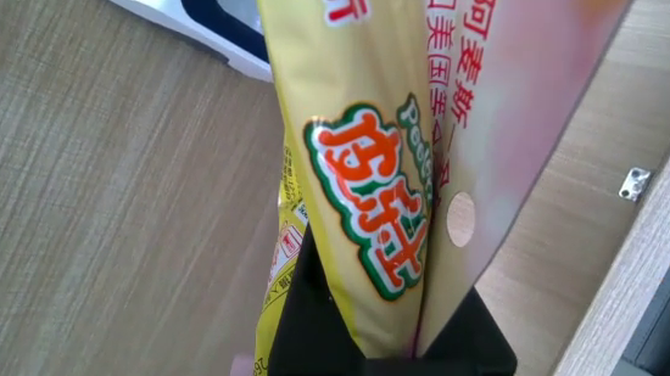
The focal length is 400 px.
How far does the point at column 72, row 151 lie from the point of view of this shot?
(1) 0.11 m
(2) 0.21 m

2

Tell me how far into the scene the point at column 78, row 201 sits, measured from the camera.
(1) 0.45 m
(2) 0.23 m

2

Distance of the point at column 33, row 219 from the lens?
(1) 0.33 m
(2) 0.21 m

2

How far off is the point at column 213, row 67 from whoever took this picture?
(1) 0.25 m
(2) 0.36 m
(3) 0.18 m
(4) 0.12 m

1

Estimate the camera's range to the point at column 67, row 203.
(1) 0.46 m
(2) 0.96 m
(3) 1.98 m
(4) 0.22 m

4

